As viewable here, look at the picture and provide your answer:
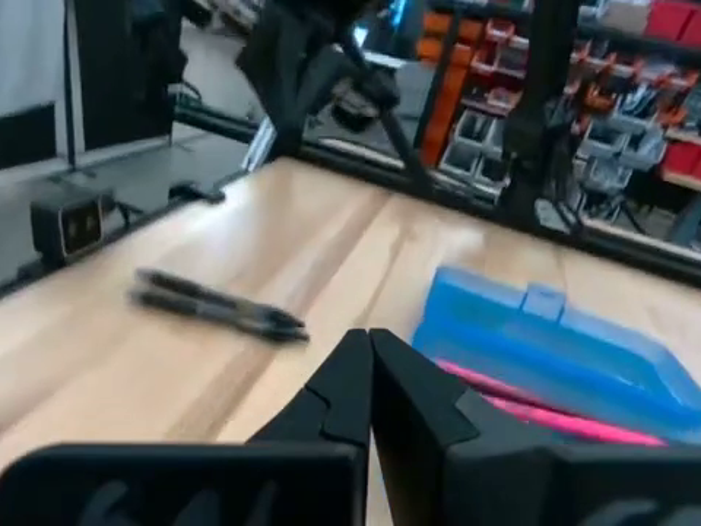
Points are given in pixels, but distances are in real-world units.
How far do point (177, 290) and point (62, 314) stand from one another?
8.0cm

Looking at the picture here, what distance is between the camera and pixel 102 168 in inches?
98.42

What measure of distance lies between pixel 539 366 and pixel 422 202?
0.378 m

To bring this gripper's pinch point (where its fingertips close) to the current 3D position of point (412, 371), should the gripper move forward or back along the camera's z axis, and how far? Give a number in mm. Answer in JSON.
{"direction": "back", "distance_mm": 28}

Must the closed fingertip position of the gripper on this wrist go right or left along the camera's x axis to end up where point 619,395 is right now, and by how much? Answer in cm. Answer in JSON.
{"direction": "right", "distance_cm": 18.3}

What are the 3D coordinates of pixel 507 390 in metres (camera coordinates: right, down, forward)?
(0.109, 0.090, 0.342)

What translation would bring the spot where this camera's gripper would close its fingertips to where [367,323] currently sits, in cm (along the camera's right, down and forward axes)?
(1.0, 3.0, 28.5)

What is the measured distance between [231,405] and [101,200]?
208 millimetres

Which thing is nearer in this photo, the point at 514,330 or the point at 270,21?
the point at 270,21

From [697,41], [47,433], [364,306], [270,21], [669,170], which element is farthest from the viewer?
[669,170]

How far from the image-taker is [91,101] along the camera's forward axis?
2.382 meters

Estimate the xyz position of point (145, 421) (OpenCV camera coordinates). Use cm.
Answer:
(-11.3, 8.8, 25.6)

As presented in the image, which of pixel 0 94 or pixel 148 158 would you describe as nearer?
pixel 0 94

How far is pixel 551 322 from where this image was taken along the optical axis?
45.9 centimetres

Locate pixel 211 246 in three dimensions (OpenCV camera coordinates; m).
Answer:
(-0.131, -0.016, 0.440)

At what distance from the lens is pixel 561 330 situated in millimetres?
454

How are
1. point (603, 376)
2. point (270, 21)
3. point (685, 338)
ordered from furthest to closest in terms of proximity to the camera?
1. point (685, 338)
2. point (603, 376)
3. point (270, 21)

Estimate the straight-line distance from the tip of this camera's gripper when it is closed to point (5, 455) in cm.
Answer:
21.6

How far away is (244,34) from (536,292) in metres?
0.346

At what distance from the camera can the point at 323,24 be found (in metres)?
0.330

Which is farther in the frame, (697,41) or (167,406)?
(697,41)

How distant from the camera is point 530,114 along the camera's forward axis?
2.085 ft

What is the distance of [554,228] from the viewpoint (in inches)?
26.61

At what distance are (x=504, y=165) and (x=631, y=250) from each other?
8.13 inches

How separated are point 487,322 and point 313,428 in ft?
1.328

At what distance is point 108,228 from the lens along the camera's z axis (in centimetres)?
41.2

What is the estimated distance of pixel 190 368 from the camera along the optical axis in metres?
0.299
